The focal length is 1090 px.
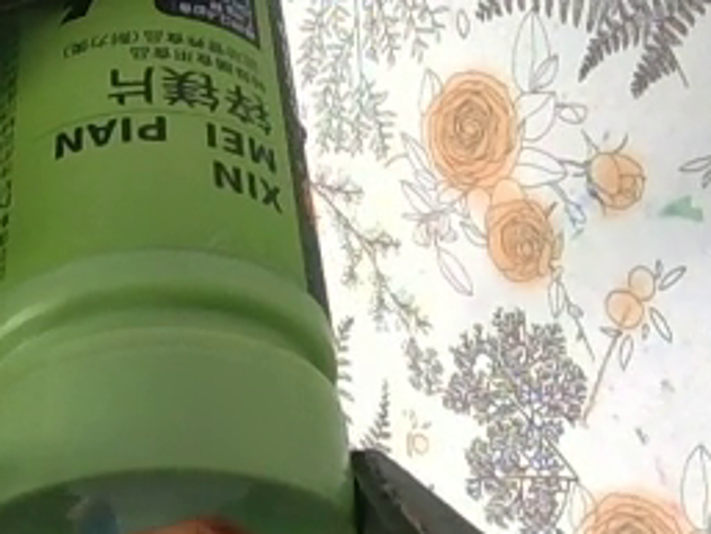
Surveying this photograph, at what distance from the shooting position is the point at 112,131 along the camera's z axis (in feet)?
0.453

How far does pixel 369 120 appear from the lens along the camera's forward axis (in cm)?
41.5

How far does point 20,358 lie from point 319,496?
0.038 metres

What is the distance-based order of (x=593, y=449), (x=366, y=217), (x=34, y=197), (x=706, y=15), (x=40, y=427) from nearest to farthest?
(x=40, y=427), (x=34, y=197), (x=706, y=15), (x=593, y=449), (x=366, y=217)

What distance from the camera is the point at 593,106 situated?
0.348m

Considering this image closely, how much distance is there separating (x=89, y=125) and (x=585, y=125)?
236mm

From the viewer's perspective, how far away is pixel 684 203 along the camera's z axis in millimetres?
330

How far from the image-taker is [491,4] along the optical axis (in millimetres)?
371

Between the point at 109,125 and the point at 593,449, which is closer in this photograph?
the point at 109,125

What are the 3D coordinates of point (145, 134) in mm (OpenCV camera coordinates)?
(-27, -17, 138)

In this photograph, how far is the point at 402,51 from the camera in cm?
39.9

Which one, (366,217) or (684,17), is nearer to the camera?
(684,17)

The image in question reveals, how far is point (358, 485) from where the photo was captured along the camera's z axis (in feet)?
0.447

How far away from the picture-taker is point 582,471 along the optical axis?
36.3cm

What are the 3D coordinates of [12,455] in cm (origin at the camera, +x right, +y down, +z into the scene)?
(-3.8, 2.1, 11.5)

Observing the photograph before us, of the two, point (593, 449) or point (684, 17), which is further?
point (593, 449)

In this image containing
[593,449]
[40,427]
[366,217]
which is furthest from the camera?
[366,217]

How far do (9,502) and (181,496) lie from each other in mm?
19

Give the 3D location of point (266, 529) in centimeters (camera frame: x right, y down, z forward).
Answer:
(-1.0, 3.0, 12.3)

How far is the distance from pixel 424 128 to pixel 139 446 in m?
0.296

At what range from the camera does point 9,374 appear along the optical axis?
0.122 meters

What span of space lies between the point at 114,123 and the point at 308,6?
0.304 metres

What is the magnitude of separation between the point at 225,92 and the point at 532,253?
0.768ft
